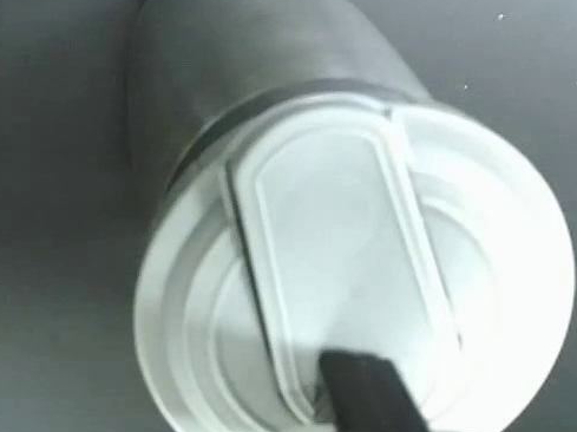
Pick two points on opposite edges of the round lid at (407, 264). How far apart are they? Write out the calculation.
Physical size ≈ 9.6 cm
Opposite edges: (138, 283), (571, 254)
Apparent size = sqrt((571 - 138)^2 + (283 - 254)^2) = 434 px
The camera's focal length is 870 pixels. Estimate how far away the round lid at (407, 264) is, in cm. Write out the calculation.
Distance from the camera = focal length * physical size / apparent size = 870 * 9.6 / 434 = 19.2 cm
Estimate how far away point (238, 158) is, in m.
0.181
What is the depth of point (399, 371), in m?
0.162
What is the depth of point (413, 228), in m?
0.179
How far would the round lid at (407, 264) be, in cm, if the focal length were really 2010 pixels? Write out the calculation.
Distance from the camera = focal length * physical size / apparent size = 2010 * 9.6 / 434 = 44.5 cm
